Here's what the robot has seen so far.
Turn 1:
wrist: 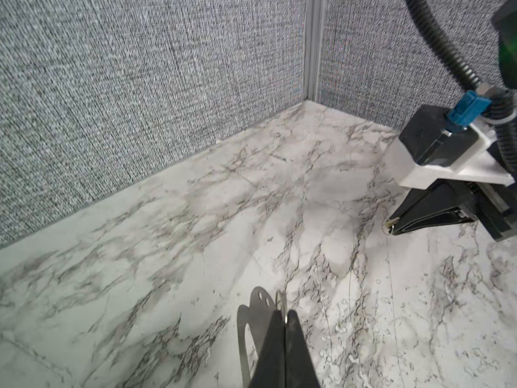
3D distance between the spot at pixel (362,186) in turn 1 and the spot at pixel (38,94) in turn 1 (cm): 53
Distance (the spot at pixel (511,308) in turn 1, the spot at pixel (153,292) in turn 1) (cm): 43
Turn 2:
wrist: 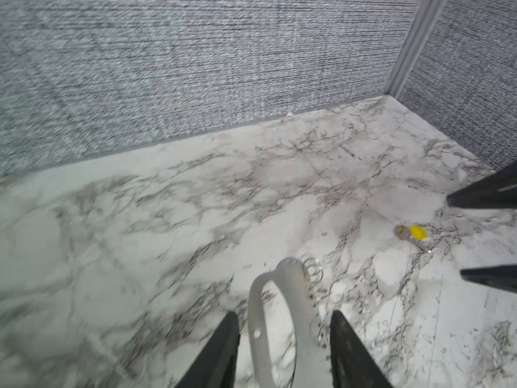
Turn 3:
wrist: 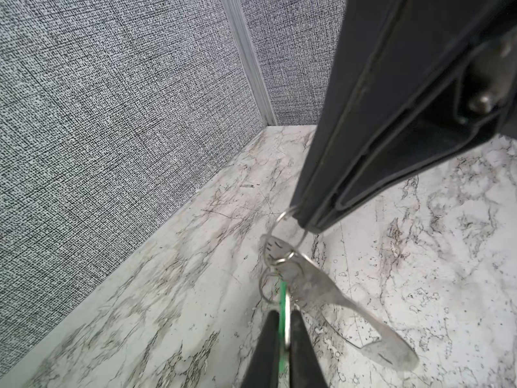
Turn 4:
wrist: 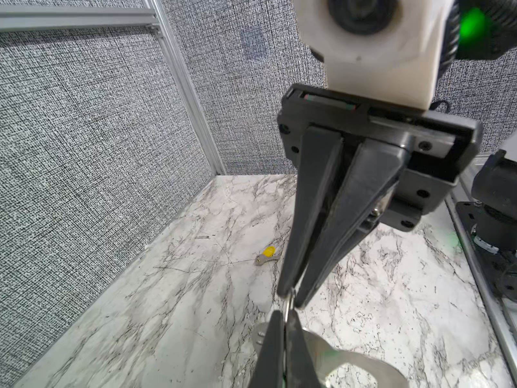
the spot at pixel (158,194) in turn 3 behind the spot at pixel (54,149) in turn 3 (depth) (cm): 14
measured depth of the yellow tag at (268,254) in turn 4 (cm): 46
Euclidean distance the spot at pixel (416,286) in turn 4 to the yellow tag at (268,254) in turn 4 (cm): 27
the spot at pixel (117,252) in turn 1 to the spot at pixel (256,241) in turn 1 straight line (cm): 20
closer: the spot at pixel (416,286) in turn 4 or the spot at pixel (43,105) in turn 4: spot at pixel (416,286) in turn 4
